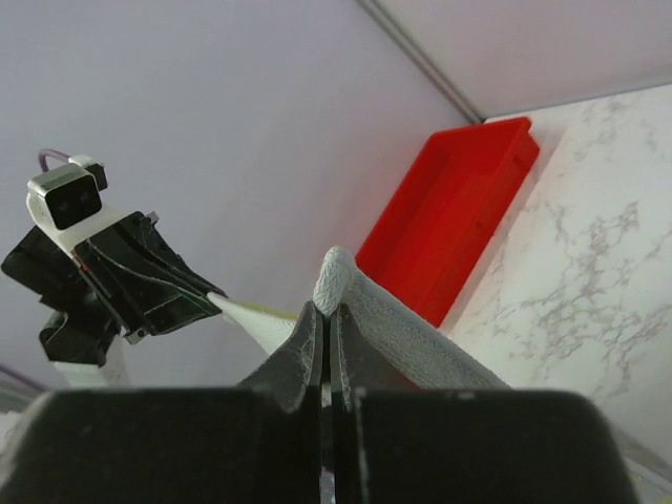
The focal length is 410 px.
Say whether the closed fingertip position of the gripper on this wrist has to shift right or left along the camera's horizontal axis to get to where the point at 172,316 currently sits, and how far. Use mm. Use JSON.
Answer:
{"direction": "left", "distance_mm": 134}

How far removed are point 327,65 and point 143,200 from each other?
1.544 ft

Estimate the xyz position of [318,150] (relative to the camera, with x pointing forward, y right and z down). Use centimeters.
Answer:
(90.1, -3.4, -22.5)

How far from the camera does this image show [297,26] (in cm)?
83.7

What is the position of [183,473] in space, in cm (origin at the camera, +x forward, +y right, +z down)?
(3.0, -1.1, 1.6)

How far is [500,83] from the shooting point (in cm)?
88.2

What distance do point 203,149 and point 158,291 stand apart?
53.4 centimetres

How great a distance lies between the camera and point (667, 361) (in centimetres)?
44.9

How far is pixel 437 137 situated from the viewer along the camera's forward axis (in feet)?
3.202

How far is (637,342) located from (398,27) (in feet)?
2.532

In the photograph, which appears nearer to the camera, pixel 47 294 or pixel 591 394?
pixel 47 294

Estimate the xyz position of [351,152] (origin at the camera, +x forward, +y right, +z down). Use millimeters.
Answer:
(933, 39, -228)

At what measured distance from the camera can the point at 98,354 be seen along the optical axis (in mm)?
441

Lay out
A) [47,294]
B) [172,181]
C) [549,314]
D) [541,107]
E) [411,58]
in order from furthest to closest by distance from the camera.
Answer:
[411,58], [541,107], [172,181], [549,314], [47,294]

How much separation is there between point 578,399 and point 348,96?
0.945m

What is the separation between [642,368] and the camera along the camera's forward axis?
464 millimetres

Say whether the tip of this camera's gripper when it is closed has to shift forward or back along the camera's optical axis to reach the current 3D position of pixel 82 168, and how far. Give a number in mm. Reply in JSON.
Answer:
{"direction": "forward", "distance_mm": 186}

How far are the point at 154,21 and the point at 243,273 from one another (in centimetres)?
50.2

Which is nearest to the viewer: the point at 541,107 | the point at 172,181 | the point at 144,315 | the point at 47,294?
the point at 144,315

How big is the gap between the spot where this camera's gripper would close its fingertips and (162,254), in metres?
0.242

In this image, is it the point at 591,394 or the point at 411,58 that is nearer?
the point at 591,394

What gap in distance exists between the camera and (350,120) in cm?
91.9

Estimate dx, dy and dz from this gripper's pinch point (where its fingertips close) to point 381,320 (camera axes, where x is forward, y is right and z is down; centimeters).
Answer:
(0.1, 1.9, 0.4)

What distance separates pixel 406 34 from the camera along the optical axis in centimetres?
91.5

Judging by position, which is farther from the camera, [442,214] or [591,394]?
[442,214]

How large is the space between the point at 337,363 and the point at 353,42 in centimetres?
93.5

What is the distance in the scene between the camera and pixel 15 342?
0.743 metres
